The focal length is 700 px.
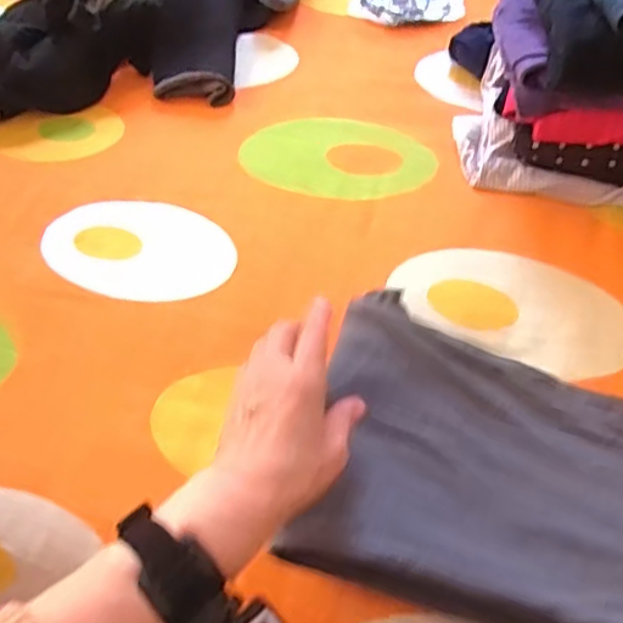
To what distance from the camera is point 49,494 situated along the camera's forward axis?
1.719 ft

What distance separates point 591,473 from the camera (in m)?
0.47

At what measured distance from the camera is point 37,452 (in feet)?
1.75

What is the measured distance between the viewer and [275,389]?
0.42 m

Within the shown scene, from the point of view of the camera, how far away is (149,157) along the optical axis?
71.3 cm

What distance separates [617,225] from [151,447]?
440 mm

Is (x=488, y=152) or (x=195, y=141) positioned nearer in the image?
(x=488, y=152)

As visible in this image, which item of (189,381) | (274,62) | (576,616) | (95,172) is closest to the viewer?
(576,616)

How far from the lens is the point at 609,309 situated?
0.57 m

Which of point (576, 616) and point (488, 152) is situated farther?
point (488, 152)

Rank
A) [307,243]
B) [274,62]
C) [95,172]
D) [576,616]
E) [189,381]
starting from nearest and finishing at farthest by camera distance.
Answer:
[576,616] → [189,381] → [307,243] → [95,172] → [274,62]

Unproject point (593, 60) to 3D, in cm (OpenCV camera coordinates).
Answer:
(20.4, -18.3, 50.9)

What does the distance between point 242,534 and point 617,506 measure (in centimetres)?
24.2

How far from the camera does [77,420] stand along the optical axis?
1.779 ft

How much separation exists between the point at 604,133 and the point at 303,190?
0.26 m

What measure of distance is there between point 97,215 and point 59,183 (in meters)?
0.07

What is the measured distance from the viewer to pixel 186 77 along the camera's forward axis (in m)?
0.74

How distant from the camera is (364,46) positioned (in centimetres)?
78.9

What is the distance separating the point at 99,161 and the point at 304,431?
0.44 meters

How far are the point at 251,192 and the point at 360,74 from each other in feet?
0.70

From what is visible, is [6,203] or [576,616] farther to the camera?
[6,203]

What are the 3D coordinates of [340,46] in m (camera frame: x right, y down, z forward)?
(0.033, -0.304, 0.794)

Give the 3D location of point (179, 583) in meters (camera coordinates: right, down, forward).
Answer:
(-0.064, 0.131, 0.344)
